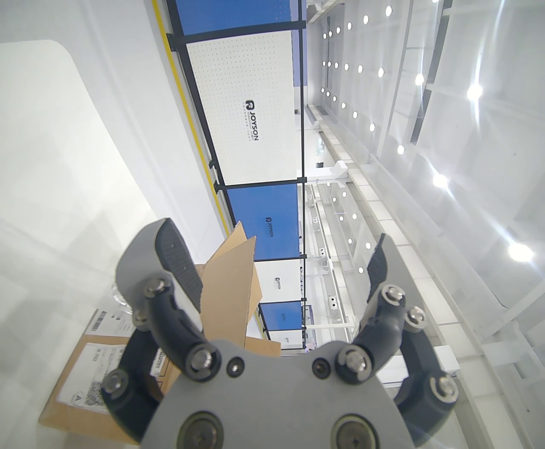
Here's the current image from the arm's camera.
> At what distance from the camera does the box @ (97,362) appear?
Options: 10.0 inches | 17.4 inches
10.0 inches
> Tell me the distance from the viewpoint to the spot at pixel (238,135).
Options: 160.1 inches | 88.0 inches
88.0 inches
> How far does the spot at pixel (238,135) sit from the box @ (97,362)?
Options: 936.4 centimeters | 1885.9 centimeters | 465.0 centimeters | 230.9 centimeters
230.9 centimeters
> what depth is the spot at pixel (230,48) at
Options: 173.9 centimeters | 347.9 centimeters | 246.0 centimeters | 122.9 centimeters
173.9 centimeters
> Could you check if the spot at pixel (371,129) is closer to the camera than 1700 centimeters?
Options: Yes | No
Yes
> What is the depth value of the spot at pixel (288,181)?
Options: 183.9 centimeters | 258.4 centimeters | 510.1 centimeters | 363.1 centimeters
258.4 centimeters
